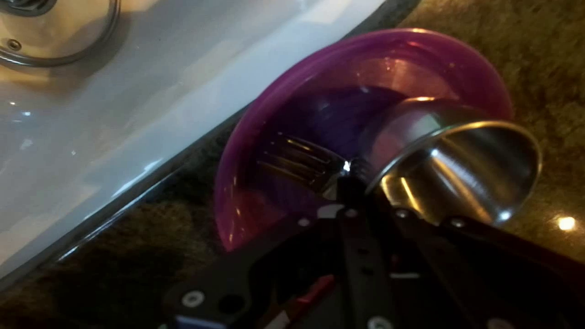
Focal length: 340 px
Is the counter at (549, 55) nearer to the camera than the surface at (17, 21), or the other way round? the counter at (549, 55)
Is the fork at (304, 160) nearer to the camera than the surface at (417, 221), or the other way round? the surface at (417, 221)
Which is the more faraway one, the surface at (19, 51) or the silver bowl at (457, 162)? the surface at (19, 51)
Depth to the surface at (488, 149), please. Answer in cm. 17.4 cm
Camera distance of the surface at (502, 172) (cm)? 17.5 cm
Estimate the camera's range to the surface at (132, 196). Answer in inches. 7.7 in
